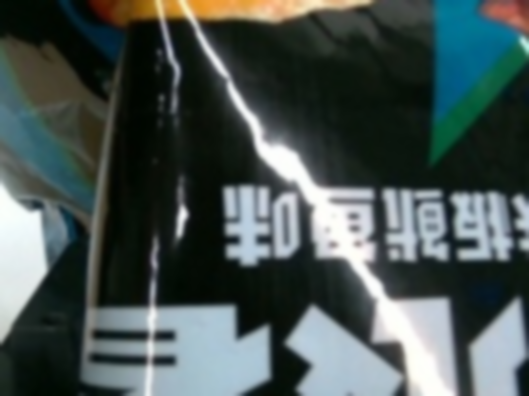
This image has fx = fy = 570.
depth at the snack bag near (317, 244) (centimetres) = 6
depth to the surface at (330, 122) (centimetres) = 6
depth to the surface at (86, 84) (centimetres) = 7
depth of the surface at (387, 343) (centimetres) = 6
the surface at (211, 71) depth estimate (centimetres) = 6
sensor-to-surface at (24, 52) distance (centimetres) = 7
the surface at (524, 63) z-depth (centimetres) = 7
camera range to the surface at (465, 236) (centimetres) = 6
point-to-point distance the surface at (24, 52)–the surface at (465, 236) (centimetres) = 6
